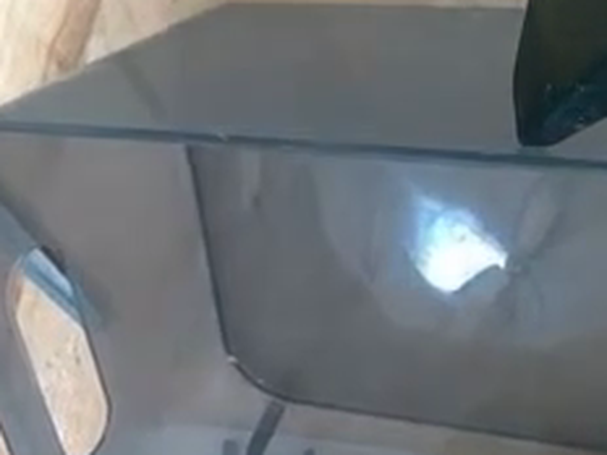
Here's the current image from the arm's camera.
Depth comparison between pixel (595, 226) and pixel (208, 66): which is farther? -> pixel (595, 226)
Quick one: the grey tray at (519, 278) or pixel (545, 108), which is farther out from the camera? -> the grey tray at (519, 278)
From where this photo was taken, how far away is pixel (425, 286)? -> 0.229 m
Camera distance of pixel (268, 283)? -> 0.247 m
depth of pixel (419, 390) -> 0.249 m
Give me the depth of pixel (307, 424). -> 0.262 m
